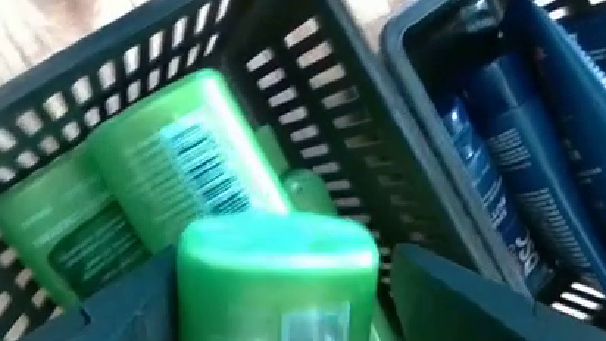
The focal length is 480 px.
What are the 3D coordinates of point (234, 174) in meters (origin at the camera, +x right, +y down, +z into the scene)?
(-0.017, 0.001, 0.115)

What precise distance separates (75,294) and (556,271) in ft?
0.61

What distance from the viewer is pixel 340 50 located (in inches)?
4.96

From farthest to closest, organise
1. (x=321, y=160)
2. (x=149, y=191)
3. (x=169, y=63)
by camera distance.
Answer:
1. (x=321, y=160)
2. (x=169, y=63)
3. (x=149, y=191)

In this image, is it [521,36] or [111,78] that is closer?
[111,78]

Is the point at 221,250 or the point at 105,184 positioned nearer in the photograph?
the point at 221,250

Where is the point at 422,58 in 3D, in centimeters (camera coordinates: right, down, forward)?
(4.3, -4.1, 17.8)

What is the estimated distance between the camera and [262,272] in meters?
0.08

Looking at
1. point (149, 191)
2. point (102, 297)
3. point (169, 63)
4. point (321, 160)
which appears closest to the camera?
point (102, 297)

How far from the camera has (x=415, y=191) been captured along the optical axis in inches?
5.36

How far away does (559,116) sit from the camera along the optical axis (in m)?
0.17

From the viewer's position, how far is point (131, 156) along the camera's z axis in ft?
0.36

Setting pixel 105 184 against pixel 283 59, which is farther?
pixel 283 59

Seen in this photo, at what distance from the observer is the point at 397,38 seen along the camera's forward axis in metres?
0.13

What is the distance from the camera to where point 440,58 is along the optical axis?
0.18m

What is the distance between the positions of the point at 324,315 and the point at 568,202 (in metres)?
0.13

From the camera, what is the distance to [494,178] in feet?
0.58

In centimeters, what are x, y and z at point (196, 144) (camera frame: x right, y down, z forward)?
(-2.6, -0.6, 11.2)

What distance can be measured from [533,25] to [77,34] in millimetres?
148

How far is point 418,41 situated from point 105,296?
14.2cm

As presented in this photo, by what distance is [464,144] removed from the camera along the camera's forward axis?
0.548 feet

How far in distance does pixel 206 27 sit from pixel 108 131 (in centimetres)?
3.9

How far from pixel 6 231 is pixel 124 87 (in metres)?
0.05
